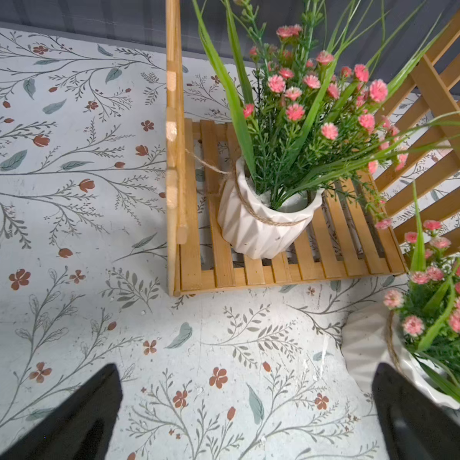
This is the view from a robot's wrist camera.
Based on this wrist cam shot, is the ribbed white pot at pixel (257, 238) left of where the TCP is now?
no

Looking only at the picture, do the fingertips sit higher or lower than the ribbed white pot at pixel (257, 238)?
lower

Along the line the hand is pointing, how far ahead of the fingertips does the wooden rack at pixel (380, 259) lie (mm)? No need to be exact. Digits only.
210

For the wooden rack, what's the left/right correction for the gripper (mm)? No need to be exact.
170 to the right

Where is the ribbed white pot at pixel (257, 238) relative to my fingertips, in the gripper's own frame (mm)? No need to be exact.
12 to the right, 27 down, 148 forward

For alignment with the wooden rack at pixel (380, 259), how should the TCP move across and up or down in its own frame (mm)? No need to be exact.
170 to the right, 90 down

